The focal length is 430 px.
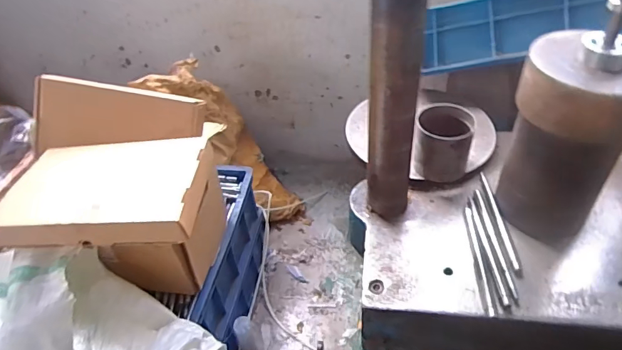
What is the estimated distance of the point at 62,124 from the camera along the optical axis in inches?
29.25

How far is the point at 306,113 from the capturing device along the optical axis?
4.257 ft

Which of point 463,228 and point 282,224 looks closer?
point 463,228

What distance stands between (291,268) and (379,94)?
0.71 meters

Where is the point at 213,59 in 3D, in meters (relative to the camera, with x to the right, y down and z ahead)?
(-0.268, -0.322, 1.213)

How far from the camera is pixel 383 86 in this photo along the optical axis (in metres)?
0.52

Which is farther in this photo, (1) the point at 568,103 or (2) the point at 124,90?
(2) the point at 124,90

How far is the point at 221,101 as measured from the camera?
1100 millimetres

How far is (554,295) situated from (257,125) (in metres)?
0.96

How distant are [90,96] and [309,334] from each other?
67.3cm

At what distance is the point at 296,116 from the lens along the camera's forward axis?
131.6 centimetres

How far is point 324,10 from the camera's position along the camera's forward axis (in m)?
1.08

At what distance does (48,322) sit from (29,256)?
0.428ft

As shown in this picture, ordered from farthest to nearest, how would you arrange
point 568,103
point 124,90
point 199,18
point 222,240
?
point 199,18 > point 222,240 > point 124,90 > point 568,103

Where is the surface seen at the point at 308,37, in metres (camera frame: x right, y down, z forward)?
(-0.005, -0.363, 1.134)

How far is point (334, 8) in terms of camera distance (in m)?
1.08

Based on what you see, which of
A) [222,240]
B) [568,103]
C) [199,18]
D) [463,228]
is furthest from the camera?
[199,18]

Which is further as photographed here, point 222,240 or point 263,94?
point 263,94

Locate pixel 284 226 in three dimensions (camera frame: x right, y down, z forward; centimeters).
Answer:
(-7.3, 14.4, 124.2)

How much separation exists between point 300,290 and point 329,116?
51.2cm

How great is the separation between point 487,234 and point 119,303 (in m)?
0.56

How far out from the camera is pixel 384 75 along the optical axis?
51.7 centimetres

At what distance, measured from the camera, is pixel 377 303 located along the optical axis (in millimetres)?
565
